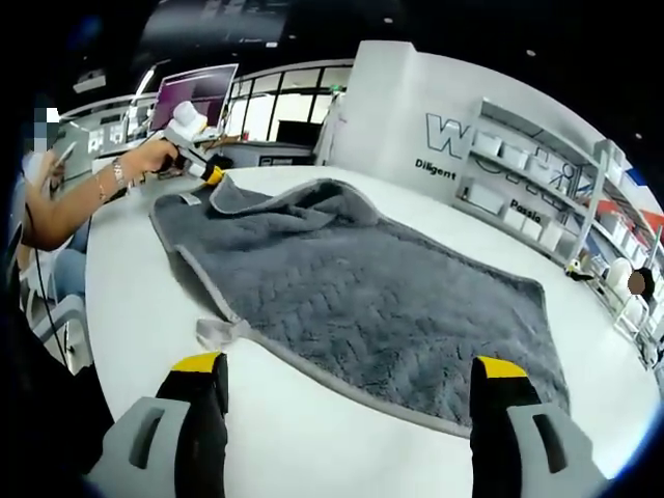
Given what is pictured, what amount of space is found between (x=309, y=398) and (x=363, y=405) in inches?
1.38

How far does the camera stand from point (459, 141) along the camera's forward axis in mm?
2103

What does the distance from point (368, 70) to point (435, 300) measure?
310.8 centimetres

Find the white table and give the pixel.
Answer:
(156,312)

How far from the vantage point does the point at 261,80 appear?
352.0 centimetres

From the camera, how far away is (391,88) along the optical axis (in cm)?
208.9

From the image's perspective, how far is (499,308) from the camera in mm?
244

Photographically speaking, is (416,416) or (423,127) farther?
(423,127)

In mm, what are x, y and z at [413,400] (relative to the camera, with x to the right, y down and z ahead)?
(48, 99, 123)

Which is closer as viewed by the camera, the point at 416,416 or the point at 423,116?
the point at 416,416

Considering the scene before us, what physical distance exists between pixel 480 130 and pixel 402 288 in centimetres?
230.4

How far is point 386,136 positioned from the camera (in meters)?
2.385

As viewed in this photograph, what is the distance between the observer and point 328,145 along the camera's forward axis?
2443 mm

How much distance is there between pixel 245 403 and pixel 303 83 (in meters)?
4.685

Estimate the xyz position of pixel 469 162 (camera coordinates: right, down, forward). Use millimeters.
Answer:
(1486, -1133, 2117)

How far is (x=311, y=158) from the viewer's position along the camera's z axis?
2655mm

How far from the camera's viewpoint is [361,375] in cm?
13.8

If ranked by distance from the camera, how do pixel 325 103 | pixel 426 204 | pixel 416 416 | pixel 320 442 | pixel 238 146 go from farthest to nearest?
pixel 325 103 > pixel 238 146 > pixel 426 204 > pixel 416 416 > pixel 320 442
